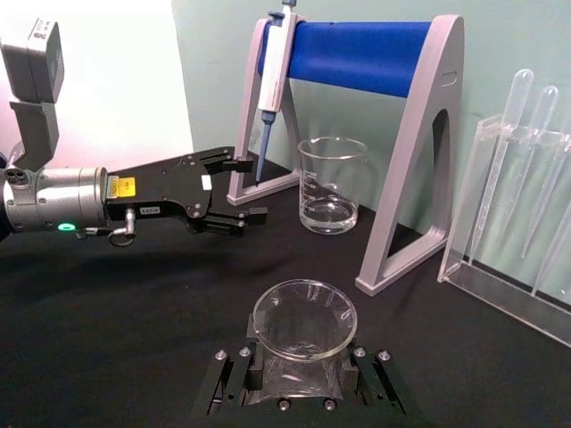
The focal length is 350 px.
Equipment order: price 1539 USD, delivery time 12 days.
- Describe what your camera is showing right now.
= A gripper in the foreground holds an empty clear beaker over a black surface, with another robot arm, a pipette hanging on a stand, a second beaker containing clear liquid and a rack of test tubes beyond it.
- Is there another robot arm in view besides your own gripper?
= Yes, on the left.
- Guess how far the spot at pixel (x=429, y=392) is from the lens. Give it in m.
= 0.286
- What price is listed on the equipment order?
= The listed price is 1539 USD.
- How much distance separates the camera from the spot at pixel (x=49, y=279)? Give it in m.
= 0.420
- Estimate how far from the lens the black bench @ (x=107, y=343) is. Give it in m.
= 0.333
- Which is the closer of the two, the spot at pixel (x=514, y=259) or the spot at pixel (x=496, y=135)?
= spot at pixel (x=496, y=135)
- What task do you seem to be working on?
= Handling beakers for lab liquid work.
